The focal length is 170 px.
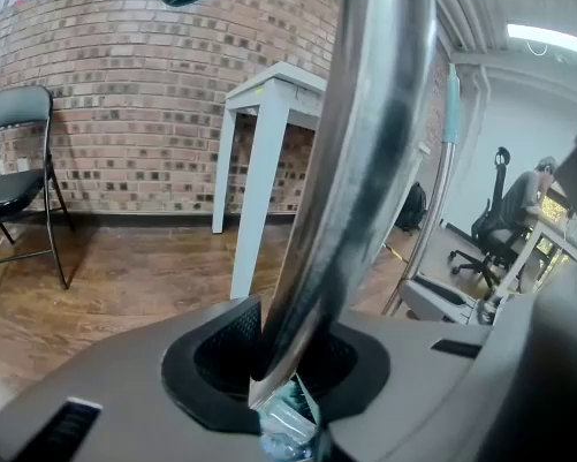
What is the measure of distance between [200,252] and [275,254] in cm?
40.5

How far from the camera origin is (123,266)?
58.4cm

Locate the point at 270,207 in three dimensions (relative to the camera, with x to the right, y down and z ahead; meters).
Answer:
(-0.124, -0.155, 1.162)

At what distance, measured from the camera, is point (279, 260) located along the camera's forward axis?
3.102 ft

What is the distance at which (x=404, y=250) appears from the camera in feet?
4.68

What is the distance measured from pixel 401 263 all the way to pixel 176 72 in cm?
182.3

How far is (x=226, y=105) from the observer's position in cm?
64.9

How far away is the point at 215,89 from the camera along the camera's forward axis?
616 millimetres

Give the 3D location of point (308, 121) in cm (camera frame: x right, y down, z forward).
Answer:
(7.5, -37.5, 52.8)

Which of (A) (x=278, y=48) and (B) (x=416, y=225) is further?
(B) (x=416, y=225)

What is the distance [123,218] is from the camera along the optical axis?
0.73 m

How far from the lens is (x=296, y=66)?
70.8cm

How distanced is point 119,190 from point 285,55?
115.1 centimetres

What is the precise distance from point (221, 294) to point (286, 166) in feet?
2.64

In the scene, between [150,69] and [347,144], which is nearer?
[347,144]

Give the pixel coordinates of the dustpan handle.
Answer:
(356, 146)

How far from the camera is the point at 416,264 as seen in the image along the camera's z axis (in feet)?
0.73

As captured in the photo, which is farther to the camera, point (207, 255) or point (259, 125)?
point (207, 255)
